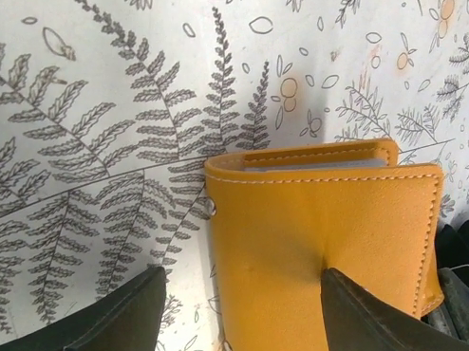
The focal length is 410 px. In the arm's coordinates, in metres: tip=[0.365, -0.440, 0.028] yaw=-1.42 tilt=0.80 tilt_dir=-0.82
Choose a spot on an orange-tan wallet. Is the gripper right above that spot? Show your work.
Orange-tan wallet: at (307, 218)
Going straight down, the gripper lands at: (236, 269)
Gap right in the picture ≈ 0.017 m
Gap up in the picture ≈ 0.022 m
Picture right, in the arm's axes = (cos(yaw), sin(yaw)) = (cos(-1.42), sin(-1.42)) = (0.150, -0.989)
Picture up, in the arm's axes = (-sin(yaw), cos(yaw)) = (0.989, 0.150)
Move = gap right × picture right + gap up × picture up = 0.017 × (0.150, -0.989) + 0.022 × (0.989, 0.150) = (0.024, -0.014) m
Goal = tip + move = (0.365, -0.440) + (0.024, -0.014) = (0.389, -0.454) m
Distance to move = √(0.024² + (-0.014)²) = 0.028 m
Lined up (within 0.02 m)? 0.028 ≥ 0.02, so no
